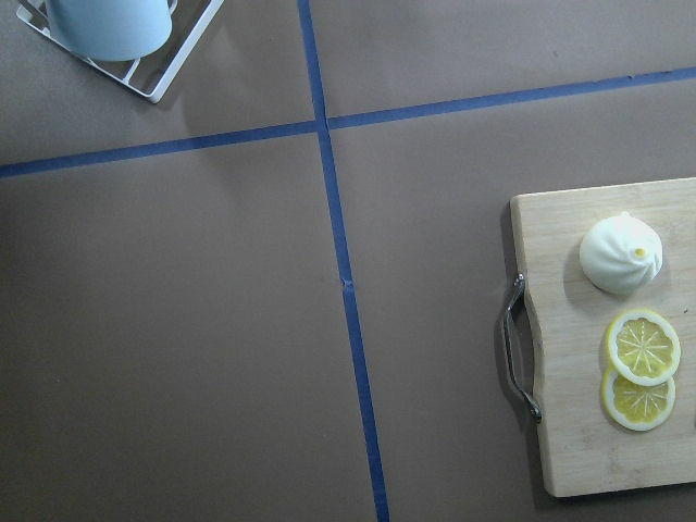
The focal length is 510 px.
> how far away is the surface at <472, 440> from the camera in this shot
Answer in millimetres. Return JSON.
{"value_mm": 403}
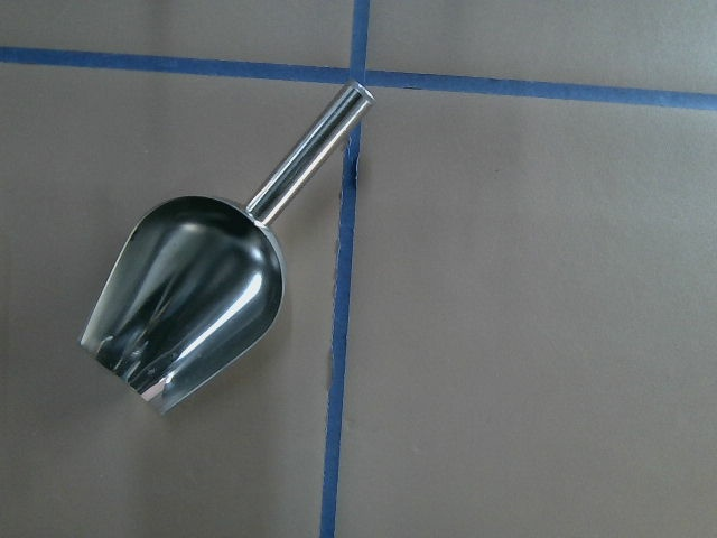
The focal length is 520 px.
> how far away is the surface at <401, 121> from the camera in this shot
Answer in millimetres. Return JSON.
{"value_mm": 337}
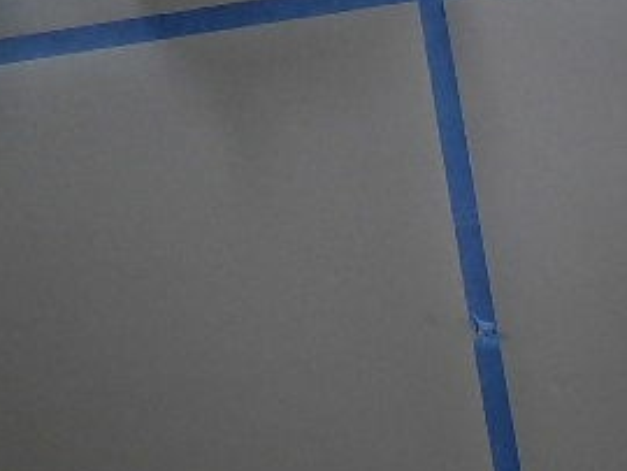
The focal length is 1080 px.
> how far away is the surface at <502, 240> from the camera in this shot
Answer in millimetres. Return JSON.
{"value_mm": 404}
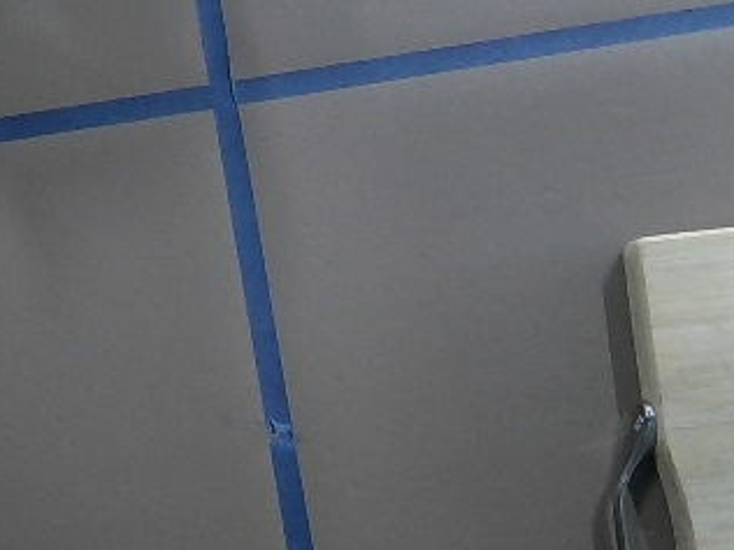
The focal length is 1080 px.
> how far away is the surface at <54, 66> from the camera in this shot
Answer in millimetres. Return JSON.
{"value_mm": 423}
